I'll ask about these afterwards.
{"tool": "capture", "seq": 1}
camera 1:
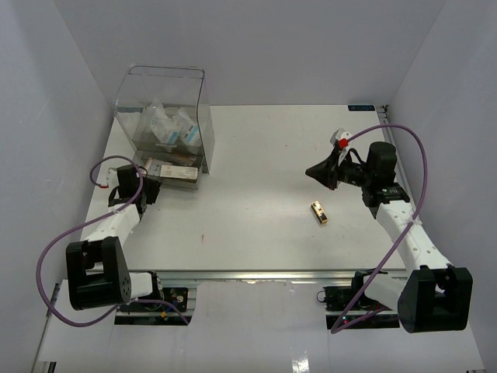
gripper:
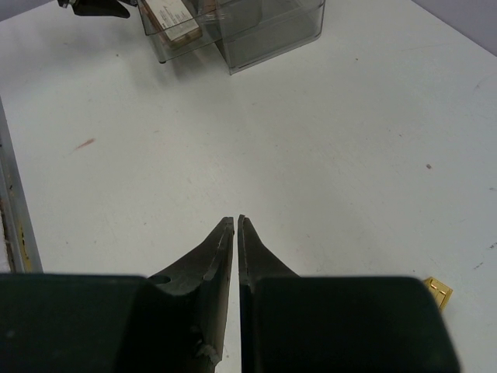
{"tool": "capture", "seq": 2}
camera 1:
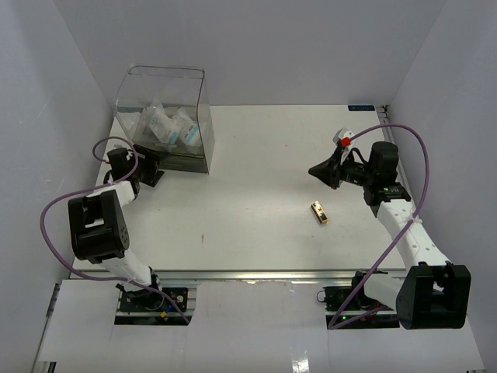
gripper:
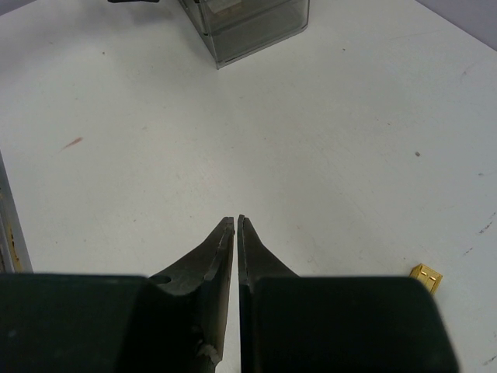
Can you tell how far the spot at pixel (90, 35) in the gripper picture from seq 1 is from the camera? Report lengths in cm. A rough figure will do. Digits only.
57

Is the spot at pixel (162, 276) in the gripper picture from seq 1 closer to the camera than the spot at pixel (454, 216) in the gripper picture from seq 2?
yes

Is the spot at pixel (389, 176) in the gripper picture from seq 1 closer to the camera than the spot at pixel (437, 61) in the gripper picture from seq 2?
yes

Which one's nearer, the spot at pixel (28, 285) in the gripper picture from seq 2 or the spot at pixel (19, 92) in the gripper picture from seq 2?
spot at pixel (28, 285) in the gripper picture from seq 2

